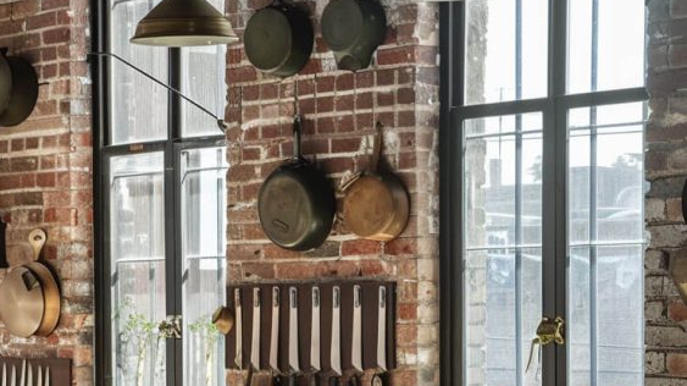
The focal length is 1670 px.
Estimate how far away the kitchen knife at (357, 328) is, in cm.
590.6
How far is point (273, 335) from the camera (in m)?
6.18
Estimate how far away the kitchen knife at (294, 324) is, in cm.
612.5
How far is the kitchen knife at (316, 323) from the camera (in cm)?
605.1
